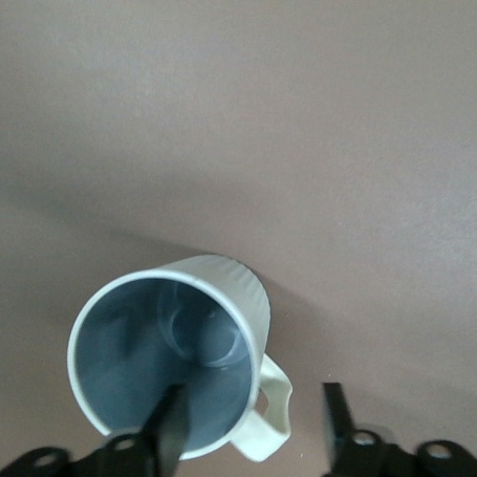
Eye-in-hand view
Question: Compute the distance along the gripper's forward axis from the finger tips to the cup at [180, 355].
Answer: It's 0.081 metres.

